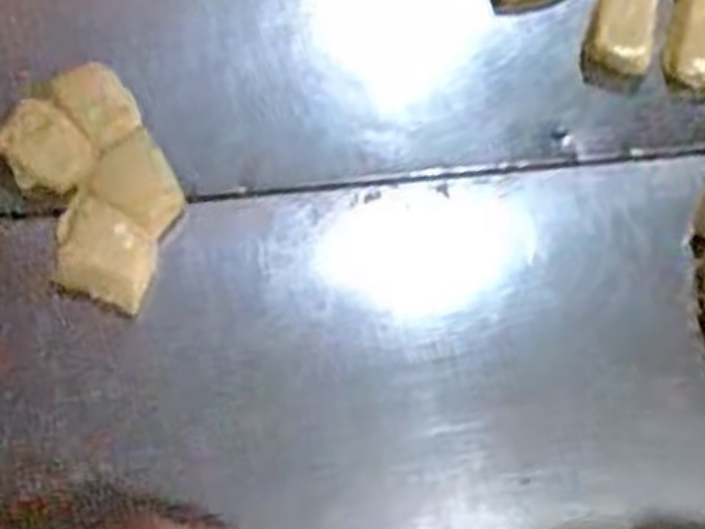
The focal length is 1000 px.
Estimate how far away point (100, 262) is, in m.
0.572
